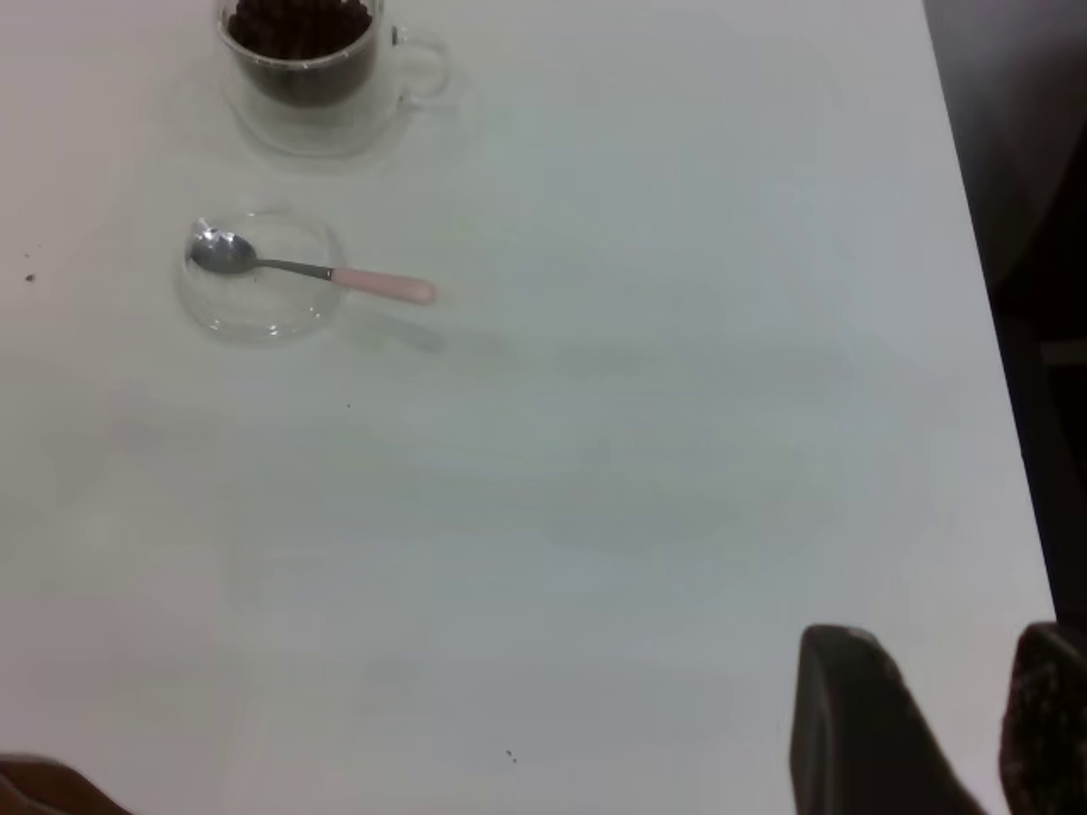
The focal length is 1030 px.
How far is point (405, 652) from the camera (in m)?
0.463
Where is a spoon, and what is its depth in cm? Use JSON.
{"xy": [221, 253], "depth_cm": 55.3}
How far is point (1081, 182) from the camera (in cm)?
79.4
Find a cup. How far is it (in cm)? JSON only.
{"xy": [323, 106], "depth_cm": 56.4}
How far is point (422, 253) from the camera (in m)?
0.566
